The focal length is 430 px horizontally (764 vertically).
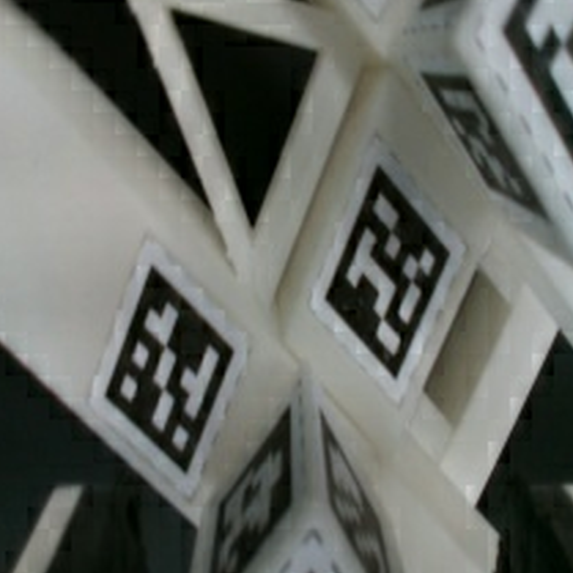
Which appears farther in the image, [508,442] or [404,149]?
[508,442]

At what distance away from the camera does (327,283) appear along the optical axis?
3.67 inches

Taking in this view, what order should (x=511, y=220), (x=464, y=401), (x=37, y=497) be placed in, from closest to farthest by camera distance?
1. (x=511, y=220)
2. (x=464, y=401)
3. (x=37, y=497)

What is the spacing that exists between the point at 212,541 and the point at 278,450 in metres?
0.017

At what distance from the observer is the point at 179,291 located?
90mm

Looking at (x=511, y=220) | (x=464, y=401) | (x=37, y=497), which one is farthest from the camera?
(x=37, y=497)

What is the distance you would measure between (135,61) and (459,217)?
0.441 ft

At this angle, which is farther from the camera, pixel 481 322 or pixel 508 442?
pixel 508 442

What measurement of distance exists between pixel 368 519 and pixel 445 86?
0.047 meters

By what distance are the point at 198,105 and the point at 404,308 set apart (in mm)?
52

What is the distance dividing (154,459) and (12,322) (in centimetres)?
3.2

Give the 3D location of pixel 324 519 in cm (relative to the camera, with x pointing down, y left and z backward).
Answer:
(2.0, -0.6, -6.4)

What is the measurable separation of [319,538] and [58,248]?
0.060m

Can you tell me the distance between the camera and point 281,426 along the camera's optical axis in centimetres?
8.4

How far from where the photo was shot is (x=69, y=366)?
9.1 cm

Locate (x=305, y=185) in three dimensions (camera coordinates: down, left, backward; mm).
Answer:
(-13, -4, -97)

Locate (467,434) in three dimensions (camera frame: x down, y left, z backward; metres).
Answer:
(0.035, -0.077, -0.183)

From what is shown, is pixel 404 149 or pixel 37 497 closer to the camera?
pixel 404 149

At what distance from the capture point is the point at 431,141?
89 mm

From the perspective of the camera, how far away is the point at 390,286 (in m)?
0.094

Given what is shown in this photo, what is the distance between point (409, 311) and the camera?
0.095m

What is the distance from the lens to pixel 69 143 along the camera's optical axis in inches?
3.31

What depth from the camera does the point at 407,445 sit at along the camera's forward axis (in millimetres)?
122
